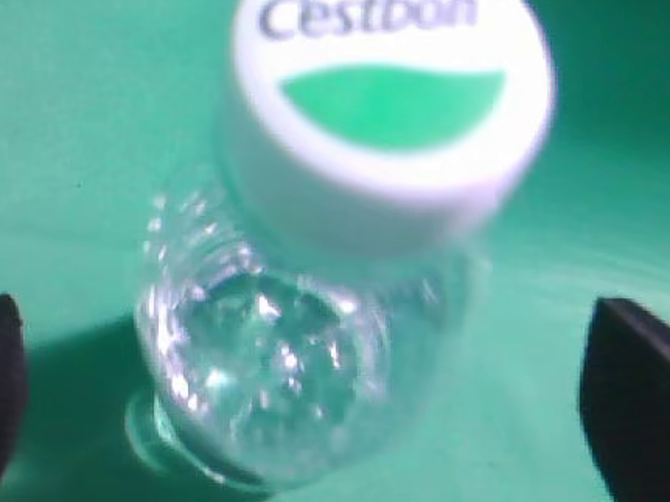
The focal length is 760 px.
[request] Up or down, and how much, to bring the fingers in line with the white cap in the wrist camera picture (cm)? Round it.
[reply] up 5 cm
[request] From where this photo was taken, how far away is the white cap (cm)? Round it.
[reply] 7 cm
